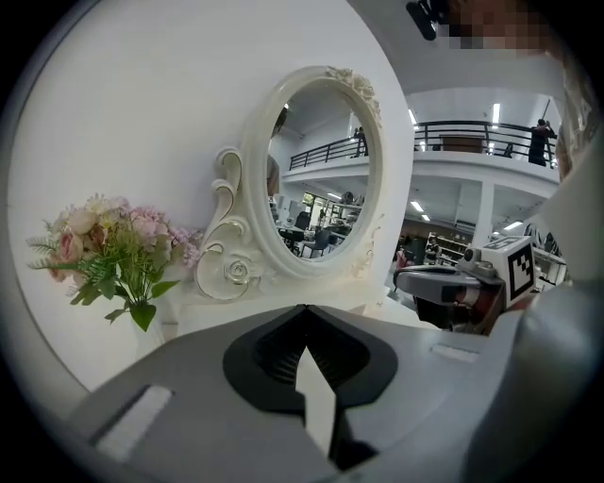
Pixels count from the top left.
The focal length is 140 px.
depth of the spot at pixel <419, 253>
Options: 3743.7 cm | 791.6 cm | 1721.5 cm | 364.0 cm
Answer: 364.0 cm
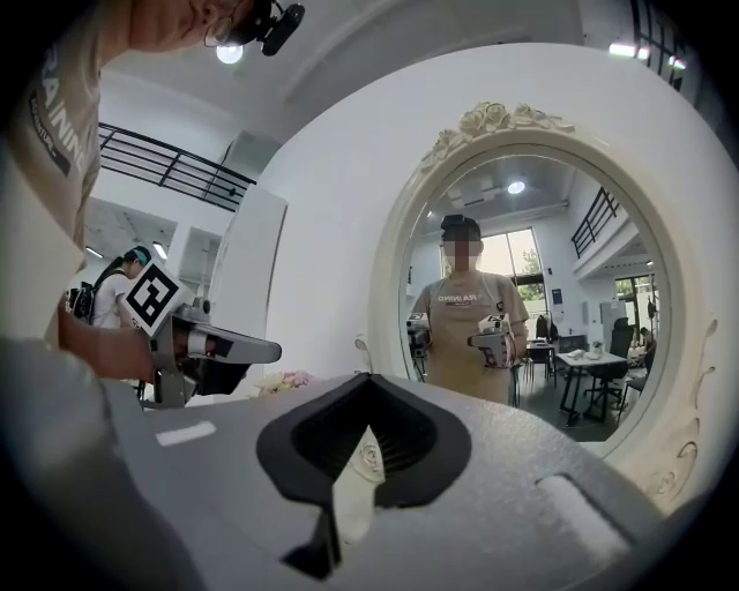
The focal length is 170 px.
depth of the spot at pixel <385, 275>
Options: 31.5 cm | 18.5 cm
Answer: 31.5 cm
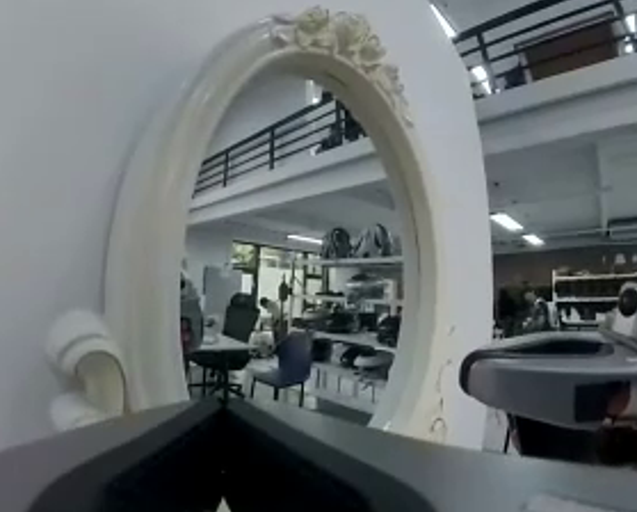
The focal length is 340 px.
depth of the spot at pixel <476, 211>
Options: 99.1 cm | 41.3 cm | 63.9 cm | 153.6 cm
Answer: 99.1 cm
